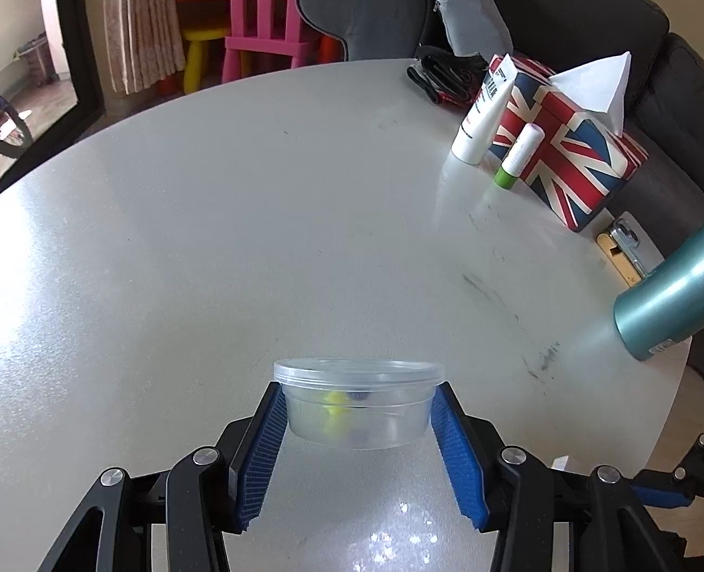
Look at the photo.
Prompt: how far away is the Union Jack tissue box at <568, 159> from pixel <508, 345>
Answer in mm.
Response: 184 millimetres.

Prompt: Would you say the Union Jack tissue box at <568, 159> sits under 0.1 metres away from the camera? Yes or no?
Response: No.

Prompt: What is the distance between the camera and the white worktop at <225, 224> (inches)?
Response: 8.4 inches.

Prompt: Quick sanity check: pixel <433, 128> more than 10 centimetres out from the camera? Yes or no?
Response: Yes.

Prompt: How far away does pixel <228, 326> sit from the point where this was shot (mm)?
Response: 179 millimetres.

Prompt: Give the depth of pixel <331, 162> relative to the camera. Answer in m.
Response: 0.259 metres.

